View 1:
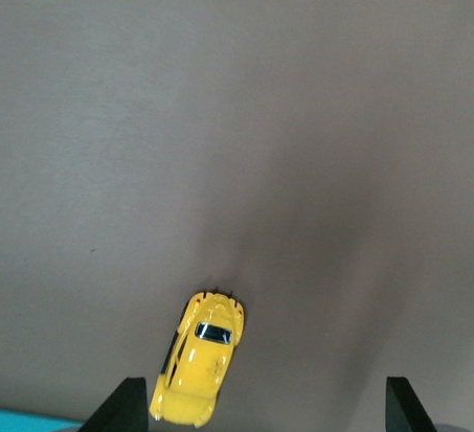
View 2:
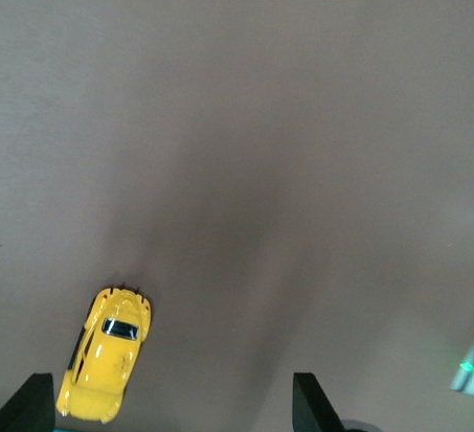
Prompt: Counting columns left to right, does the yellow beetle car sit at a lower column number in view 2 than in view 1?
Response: yes

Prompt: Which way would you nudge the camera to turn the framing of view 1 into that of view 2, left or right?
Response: right

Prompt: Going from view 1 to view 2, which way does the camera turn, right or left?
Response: right

